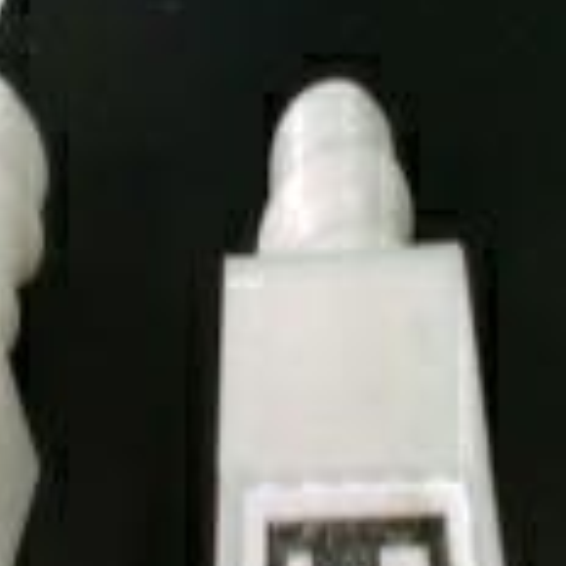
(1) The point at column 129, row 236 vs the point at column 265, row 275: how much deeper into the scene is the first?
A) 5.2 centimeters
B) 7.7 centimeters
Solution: A) 5.2 centimeters
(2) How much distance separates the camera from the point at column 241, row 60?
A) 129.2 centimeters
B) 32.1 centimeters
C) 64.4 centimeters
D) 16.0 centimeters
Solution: D) 16.0 centimeters
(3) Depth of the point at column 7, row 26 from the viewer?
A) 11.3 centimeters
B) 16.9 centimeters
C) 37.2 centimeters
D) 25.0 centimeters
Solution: B) 16.9 centimeters
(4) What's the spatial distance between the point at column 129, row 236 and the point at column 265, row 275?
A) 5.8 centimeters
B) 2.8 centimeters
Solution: A) 5.8 centimeters
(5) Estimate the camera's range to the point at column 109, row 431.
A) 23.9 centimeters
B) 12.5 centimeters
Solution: B) 12.5 centimeters
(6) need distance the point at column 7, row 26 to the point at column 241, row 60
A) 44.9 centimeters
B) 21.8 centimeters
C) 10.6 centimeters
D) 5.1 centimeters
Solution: D) 5.1 centimeters
